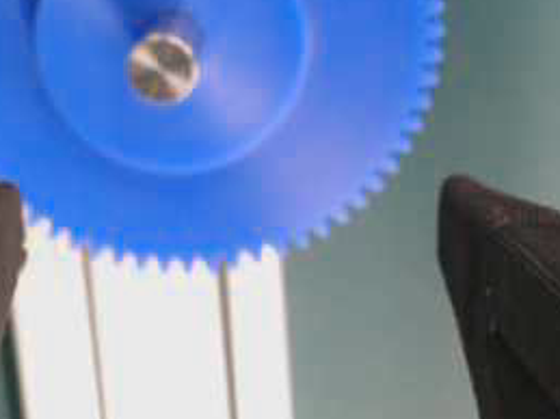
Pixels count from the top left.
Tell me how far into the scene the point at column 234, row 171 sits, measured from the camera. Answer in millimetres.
About 272 mm.

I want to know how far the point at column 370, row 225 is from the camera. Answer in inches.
About 13.4 in.

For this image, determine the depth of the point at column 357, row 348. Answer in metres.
About 0.353 m.

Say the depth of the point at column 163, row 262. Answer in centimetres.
About 28.3 cm.

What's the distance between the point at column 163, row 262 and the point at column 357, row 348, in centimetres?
About 8.6 cm.

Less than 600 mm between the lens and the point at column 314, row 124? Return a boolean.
True

